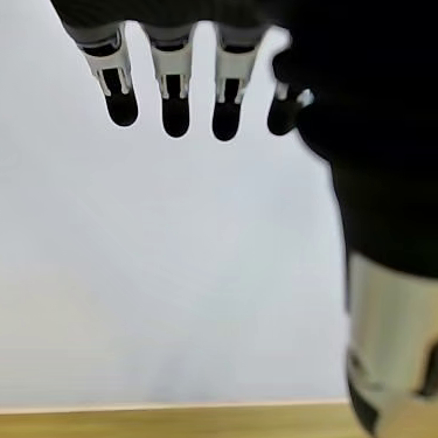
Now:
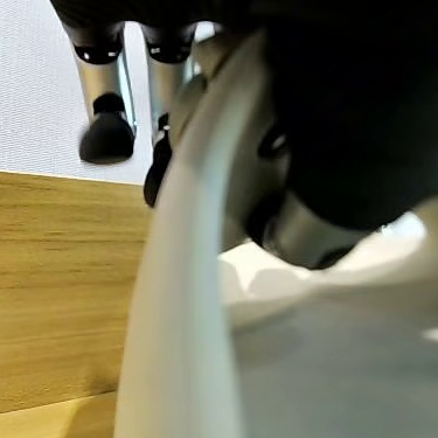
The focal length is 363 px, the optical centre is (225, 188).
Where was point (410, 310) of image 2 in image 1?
out of view
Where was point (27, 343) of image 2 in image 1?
out of view
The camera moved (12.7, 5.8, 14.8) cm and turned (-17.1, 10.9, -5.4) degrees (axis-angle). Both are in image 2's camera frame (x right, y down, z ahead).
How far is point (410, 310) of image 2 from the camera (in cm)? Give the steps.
Match in image 1: out of view, so can't triangulate
Estimated depth ≈ 10.6 cm
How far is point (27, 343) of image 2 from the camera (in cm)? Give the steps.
Match in image 1: out of view, so can't triangulate
Estimated depth ≈ 7.5 cm
